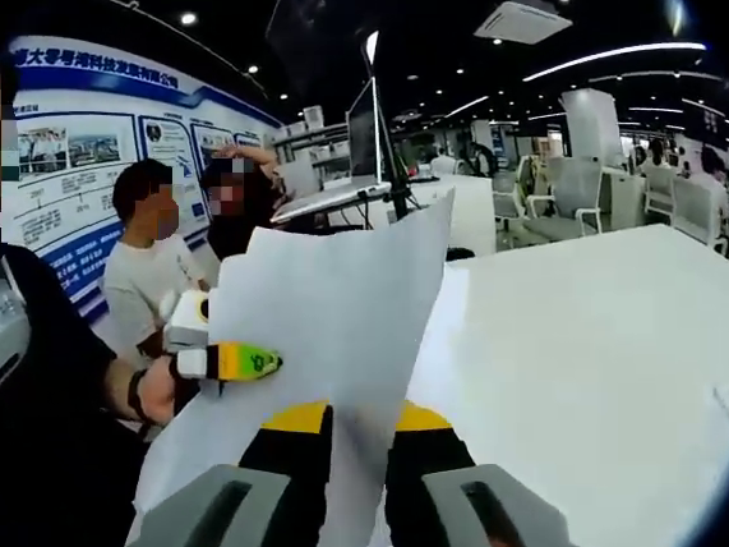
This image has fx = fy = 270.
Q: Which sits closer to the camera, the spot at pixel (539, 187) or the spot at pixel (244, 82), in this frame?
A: the spot at pixel (539, 187)
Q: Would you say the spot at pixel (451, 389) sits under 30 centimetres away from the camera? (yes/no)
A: yes
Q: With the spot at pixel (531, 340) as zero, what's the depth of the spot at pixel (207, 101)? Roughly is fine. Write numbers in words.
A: one hundred ninety-eight centimetres
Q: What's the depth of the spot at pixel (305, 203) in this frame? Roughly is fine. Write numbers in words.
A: sixty-one centimetres
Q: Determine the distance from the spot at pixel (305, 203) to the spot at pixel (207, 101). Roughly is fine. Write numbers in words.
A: two hundred ninety-four centimetres
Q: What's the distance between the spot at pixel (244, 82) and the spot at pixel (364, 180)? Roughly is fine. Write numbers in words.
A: four hundred twenty-one centimetres
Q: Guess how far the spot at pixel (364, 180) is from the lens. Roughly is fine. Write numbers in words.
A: sixty-one centimetres
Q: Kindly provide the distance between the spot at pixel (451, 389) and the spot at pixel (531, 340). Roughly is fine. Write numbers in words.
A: eleven centimetres
